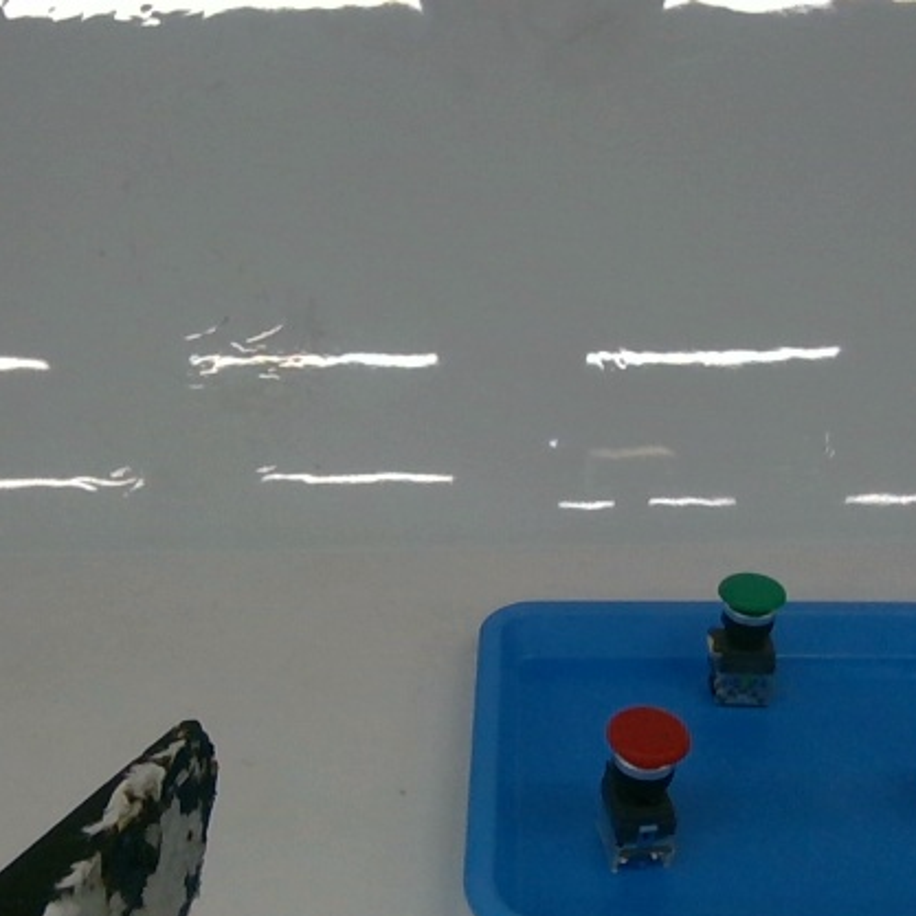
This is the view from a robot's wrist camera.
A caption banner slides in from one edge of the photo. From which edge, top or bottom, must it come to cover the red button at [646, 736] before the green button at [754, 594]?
bottom
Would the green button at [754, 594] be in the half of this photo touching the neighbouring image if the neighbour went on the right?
yes
